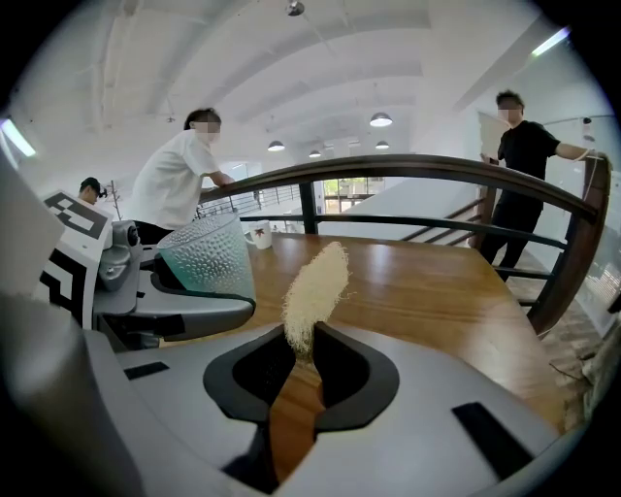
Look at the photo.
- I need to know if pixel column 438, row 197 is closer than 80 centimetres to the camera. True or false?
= False.
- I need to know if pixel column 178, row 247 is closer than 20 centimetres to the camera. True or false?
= True.
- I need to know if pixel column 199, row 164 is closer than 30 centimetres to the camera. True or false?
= False.
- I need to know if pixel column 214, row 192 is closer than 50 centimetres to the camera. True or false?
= False.
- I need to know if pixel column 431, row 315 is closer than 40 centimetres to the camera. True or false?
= True.
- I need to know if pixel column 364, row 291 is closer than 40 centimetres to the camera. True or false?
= True.
